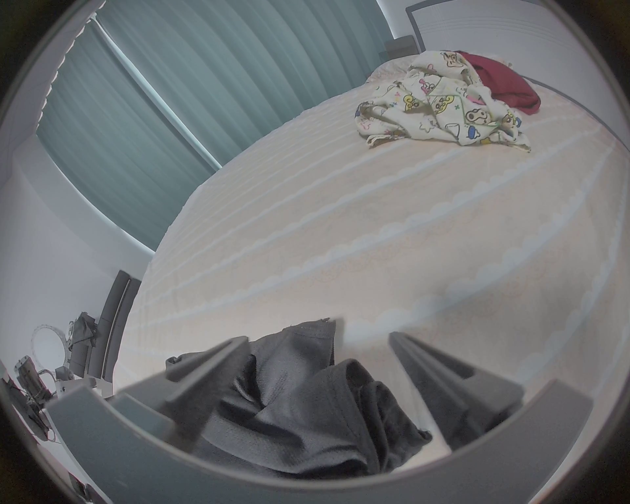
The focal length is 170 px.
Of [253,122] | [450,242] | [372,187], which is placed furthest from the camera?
[253,122]

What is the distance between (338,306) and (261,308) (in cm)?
9.1

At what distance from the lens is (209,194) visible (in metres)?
0.688

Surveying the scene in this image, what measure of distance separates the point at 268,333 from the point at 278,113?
4.854ft

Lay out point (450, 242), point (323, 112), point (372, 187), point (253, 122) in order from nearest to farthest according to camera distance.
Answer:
point (450, 242) → point (372, 187) → point (323, 112) → point (253, 122)

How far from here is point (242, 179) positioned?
20.65 inches

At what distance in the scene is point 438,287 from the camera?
0.111 metres

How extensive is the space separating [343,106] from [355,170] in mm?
556

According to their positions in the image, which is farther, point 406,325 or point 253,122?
point 253,122

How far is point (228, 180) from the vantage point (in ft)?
2.070

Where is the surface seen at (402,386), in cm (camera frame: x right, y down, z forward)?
(5.9, 8.9, 8.8)

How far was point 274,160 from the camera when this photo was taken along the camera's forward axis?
0.466 m

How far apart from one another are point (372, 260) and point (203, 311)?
0.255m

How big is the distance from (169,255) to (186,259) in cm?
24.8

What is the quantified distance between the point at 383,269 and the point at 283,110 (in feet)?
4.782

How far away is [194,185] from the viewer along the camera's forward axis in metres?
1.335

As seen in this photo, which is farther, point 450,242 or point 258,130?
point 258,130

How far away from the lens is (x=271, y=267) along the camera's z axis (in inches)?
8.23

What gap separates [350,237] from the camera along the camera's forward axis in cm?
17.6

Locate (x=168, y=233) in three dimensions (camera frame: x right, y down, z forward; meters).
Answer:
(-0.862, -0.111, 0.807)

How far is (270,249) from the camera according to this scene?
230mm

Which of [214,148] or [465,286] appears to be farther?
[214,148]

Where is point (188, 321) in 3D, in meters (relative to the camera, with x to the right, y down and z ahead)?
(-0.215, 0.118, 0.237)
